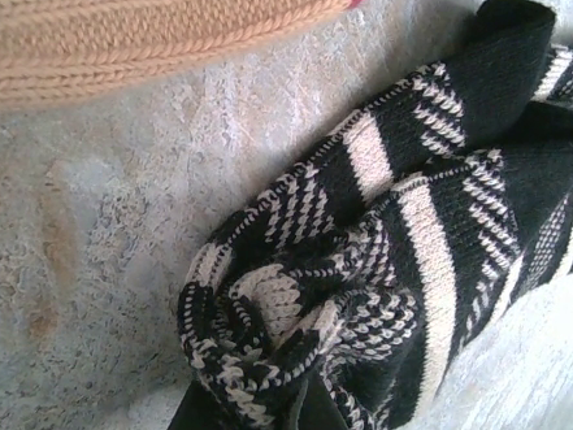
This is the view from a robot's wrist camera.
Operator: Can you tell how far point [556, 111] is from the camera (centimeters)? Just the number.
Robot: 13.0
Operator: How far away does point [261, 202] sit from the point where this was shot (centimeters)? Just the number.
Robot: 9.4
Operator: How much is the distance from point [472, 417] to point [454, 57] (centimeters)? Just the number.
Robot: 17.2
Operator: Point [450, 407] vs point [454, 57]: is the first one farther from the camera? Yes or no?
Robot: Yes
Operator: how much behind point [305, 308] is point [472, 417]
Use centimeters. Just the number.
Robot: 13.6
Operator: If I'm looking through this camera, how far away is point [29, 420] (centimeters)? Just the number.
Robot: 8.0
Operator: Straight-line distance, point [305, 308] to point [29, 420] (centimeters)? Just the number.
Robot: 4.8
Operator: Estimate the true distance between point [261, 202] and point [450, 407]. Use centimeters. Just the number.
Robot: 14.8
